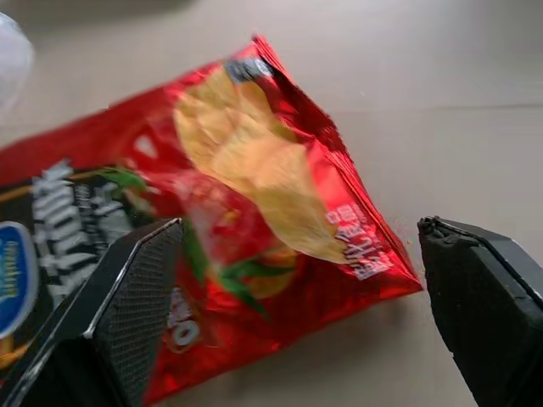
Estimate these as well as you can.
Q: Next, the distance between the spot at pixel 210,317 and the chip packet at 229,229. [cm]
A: ~3.1 centimetres
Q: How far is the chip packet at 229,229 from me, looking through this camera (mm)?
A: ~121 millimetres
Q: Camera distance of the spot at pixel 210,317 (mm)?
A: ~113 millimetres
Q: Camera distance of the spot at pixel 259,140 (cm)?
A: ~13.7 centimetres
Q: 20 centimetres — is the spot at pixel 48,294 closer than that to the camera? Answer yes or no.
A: Yes
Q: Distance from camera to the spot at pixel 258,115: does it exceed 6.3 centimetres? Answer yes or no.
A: Yes
